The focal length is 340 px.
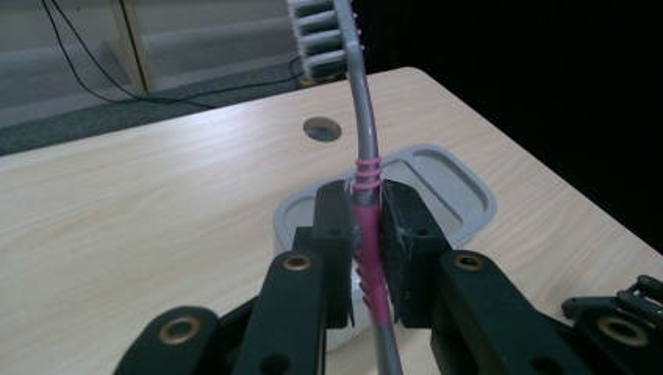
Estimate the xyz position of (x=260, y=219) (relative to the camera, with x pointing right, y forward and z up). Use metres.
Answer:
(-0.069, 0.327, -0.030)

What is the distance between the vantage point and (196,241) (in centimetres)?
30.0

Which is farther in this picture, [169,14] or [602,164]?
[169,14]

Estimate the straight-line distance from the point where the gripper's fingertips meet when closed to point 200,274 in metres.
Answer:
0.215

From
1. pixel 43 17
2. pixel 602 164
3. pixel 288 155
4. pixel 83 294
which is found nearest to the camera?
pixel 83 294

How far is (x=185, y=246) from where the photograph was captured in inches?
11.61

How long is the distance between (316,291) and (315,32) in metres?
0.073

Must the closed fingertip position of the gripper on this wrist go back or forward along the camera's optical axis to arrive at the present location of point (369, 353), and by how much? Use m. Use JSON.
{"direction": "forward", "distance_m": 0.149}

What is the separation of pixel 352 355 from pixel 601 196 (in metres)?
1.027

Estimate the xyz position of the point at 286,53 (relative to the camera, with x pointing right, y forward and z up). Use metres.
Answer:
(-0.249, 1.881, 0.744)

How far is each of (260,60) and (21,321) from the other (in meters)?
1.774

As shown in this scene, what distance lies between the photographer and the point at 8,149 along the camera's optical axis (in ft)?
3.774

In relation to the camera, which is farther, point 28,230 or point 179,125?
point 179,125

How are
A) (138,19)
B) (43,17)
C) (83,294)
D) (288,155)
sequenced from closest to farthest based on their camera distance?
1. (83,294)
2. (288,155)
3. (43,17)
4. (138,19)

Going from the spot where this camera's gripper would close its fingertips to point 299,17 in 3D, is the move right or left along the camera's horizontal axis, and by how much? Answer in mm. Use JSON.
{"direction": "left", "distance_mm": 19}

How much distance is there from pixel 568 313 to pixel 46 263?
0.445 metres

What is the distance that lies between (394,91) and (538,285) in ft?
1.076

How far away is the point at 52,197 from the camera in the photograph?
0.304 m

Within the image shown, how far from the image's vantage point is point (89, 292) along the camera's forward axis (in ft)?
0.841

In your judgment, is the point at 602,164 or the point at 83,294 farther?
the point at 602,164

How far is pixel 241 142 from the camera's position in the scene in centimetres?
39.0

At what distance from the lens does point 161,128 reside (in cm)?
38.3

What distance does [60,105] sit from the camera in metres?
1.303

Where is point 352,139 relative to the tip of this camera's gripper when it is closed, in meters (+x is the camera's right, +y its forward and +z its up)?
(0.017, 0.316, 0.068)

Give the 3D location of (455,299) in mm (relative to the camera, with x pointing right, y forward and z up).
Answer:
(24, 64, -21)

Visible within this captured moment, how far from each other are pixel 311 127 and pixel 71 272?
0.285 m

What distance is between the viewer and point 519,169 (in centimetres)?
44.7
